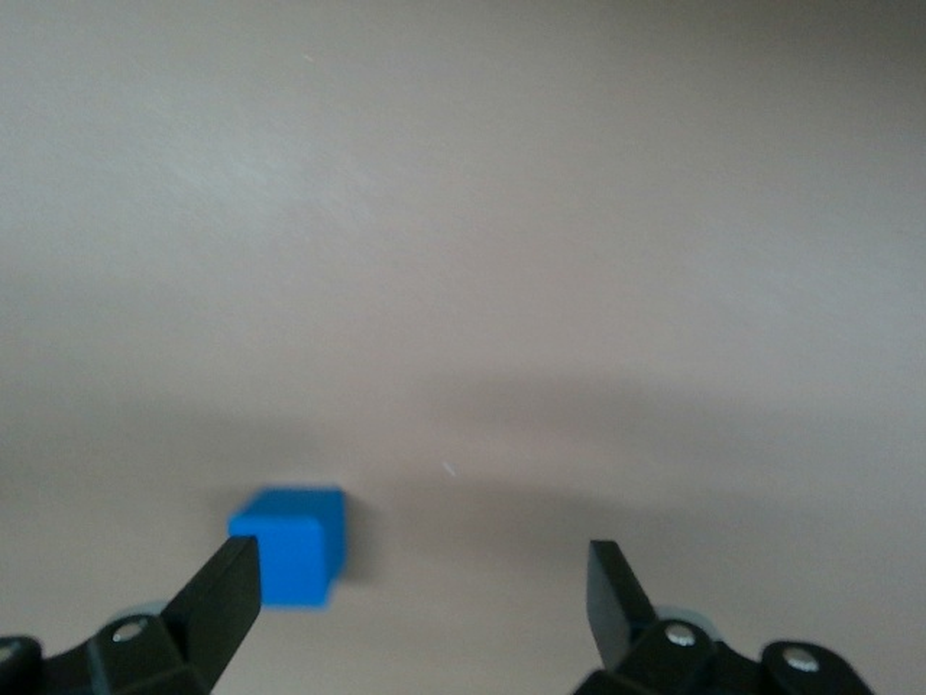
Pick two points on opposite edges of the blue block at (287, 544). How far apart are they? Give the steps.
Real span ≈ 6.8 cm
Edges: (287, 487), (287, 608)
Apparent span = 608 - 487 = 121 px
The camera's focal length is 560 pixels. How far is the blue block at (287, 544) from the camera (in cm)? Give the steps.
Depth = focal length * real span / apparent span = 560 * 6.8 / 121 = 31.5 cm
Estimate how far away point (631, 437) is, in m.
0.332
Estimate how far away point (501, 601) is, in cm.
34.3
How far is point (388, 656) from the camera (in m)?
0.348
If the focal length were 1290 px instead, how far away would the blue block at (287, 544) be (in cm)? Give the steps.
Depth = focal length * real span / apparent span = 1290 * 6.8 / 121 = 72.5 cm
